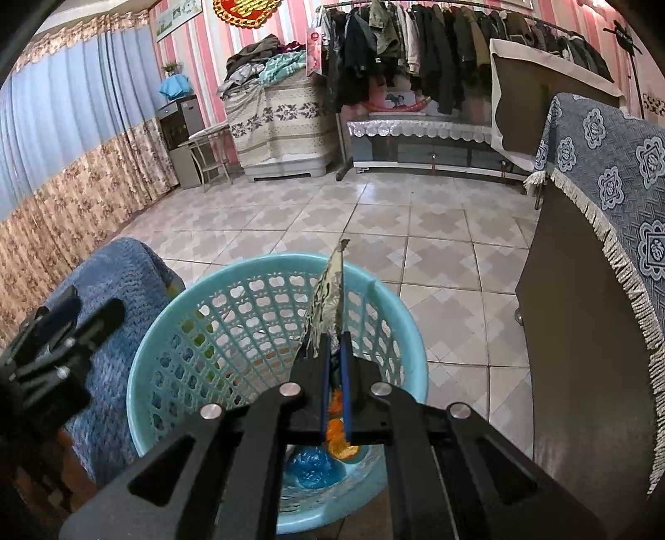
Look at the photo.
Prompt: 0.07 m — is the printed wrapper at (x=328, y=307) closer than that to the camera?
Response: no

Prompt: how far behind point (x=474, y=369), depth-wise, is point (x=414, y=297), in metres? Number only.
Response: 0.244

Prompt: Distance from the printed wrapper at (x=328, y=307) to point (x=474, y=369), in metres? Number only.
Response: 0.676

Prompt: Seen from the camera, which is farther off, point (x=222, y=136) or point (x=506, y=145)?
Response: point (x=222, y=136)

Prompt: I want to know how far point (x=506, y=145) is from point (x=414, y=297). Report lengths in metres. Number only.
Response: 1.134

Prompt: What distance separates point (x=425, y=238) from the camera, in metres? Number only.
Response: 1.107

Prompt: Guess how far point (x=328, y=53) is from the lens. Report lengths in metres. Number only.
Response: 1.169

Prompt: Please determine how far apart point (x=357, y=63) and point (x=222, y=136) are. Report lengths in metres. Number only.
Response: 1.577

